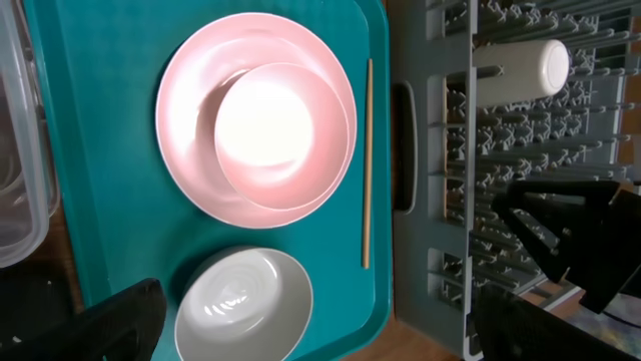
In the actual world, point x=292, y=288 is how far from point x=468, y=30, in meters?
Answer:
0.294 meters
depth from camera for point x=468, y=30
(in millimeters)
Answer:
298 millimeters
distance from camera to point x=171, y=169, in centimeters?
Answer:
25.1 centimeters
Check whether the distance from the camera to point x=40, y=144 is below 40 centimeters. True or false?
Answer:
true
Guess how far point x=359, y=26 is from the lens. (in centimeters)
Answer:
34.8 centimeters
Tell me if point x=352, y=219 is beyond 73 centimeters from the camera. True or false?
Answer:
false
